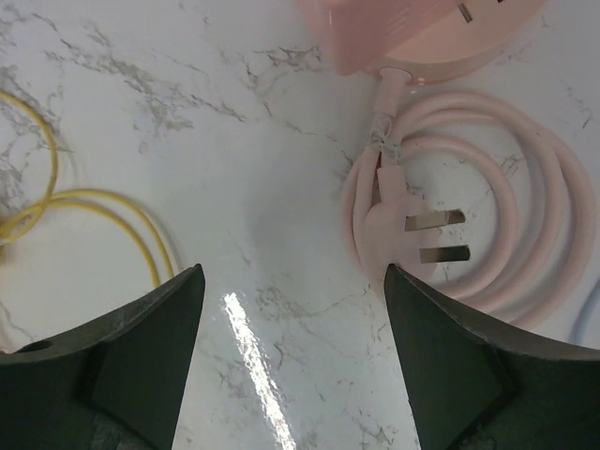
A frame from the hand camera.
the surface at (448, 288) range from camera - 17.7 centimeters
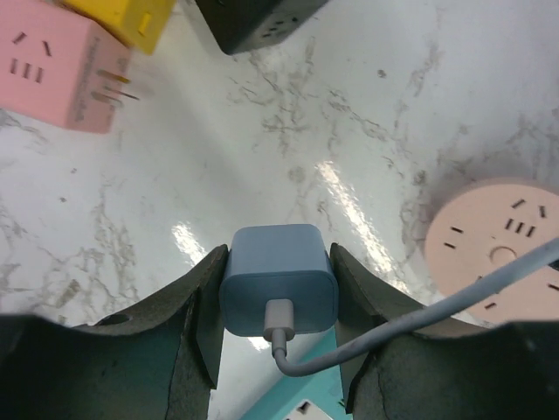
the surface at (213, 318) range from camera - 10.7 centimeters
